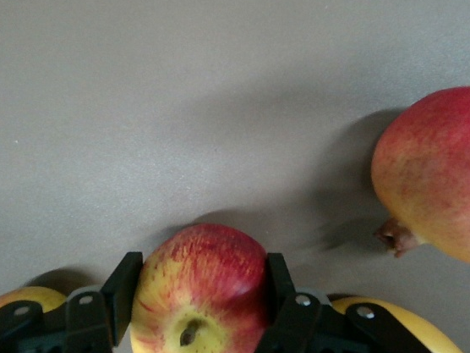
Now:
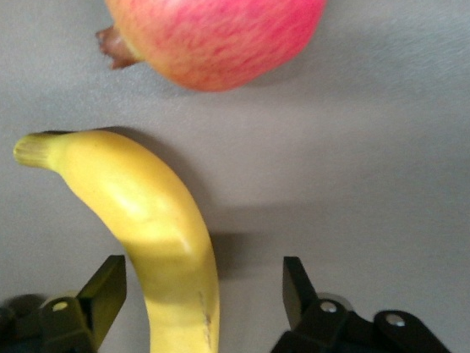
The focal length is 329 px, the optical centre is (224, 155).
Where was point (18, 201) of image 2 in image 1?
out of view
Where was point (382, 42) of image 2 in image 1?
out of view
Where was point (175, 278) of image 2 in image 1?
out of view
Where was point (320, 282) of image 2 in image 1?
out of view
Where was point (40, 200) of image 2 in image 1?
out of view
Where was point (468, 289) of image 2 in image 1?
out of view
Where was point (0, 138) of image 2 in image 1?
hidden
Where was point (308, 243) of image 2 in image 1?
out of view
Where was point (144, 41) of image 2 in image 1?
out of view
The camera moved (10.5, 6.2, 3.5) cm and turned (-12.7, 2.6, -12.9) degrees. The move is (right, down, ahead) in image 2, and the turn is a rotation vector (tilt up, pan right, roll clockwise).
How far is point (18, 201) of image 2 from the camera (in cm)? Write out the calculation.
Match in image 1: out of view, so can't triangulate
Estimated depth ≈ 18.2 cm
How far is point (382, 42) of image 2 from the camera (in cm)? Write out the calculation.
Match in image 1: out of view, so can't triangulate
Estimated depth ≈ 15.1 cm
